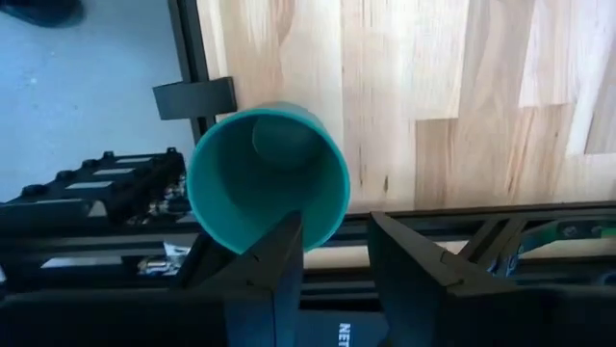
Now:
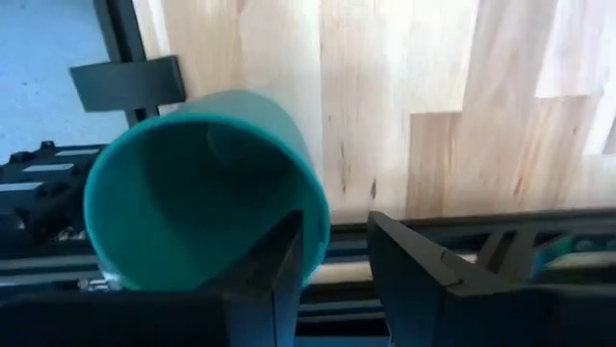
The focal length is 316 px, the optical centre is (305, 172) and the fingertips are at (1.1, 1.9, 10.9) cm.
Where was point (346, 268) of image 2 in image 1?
[362, 253]
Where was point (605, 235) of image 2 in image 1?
[589, 221]
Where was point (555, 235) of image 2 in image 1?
[544, 222]
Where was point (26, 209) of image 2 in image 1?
[104, 200]
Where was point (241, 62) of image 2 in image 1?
[281, 81]
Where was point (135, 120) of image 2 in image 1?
[197, 128]
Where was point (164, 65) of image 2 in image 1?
[222, 82]
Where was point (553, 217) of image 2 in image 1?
[543, 208]
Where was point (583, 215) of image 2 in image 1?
[571, 207]
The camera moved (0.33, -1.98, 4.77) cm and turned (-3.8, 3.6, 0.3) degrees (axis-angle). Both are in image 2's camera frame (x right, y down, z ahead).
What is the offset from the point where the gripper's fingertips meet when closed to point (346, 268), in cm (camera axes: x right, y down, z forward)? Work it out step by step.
Match in image 1: (362, 253)
Lens distortion: small
Without the rotation = (362, 253) rotated by (3.8, -3.6, -0.3) degrees = (341, 230)
Disparity in y = 230 - 268 = -38 px
Pixels from centre = 230 - 172 = 58 px
Depth = (focal length * move down - pixels from centre * move ahead) / disparity = (316 * (-1.98) - 58 * 4.77) / (-38) = (-625.68 - 276.66) / (-38) = -902.34 / (-38) = 23.7 cm
Right of the camera = (x - centre x) * depth / focal length = (346 - 305) * 23.7 / 316 = 3.1 cm
Down from the camera = (y - centre y) * depth / focal length = (268 - 172) * 23.7 / 316 = 7.2 cm
From the fingertips = (right, down, depth) - fingertips = (3.1, 7.2, 23.7) - (1.1, 1.9, 10.9) = (2.0, 5.3, 12.8) cm
Between the fingers? no
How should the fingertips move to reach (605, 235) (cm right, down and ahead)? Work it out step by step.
Match in image 1: (589, 221)
Lens distortion: small
Without the rotation = (589, 221) rotated by (3.8, -3.6, -0.3) degrees = (553, 196)
Disparity in x = 553 - 605 = -52 px
Pixels from centre = 553 - 305 = 248 px
Depth = (focal length * move right - pixels from centre * move ahead) / disparity = (316 * 0.33 - 248 * 4.77) / (-52) = (104.28 - 1182.96) / (-52) = -1078.68 / (-52) = 20.7 cm
Right of the camera ~ 20.0 cm
Down from the camera ~ 4.2 cm
From the fingertips = (right, down, depth) - fingertips = (20.0, 4.2, 20.7) - (1.1, 1.9, 10.9) = (18.9, 2.3, 9.8) cm
Between the fingers? no
